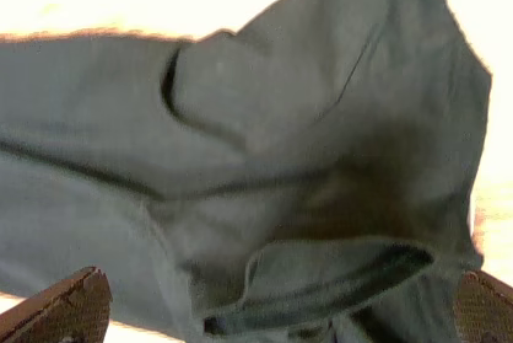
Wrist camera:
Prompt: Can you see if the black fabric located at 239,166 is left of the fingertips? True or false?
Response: True.

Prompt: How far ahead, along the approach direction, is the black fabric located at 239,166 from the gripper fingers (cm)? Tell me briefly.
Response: About 17.1 centimeters.

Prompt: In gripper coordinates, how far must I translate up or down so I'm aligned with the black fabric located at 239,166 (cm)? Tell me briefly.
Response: The gripper should go 5.7 centimeters down.

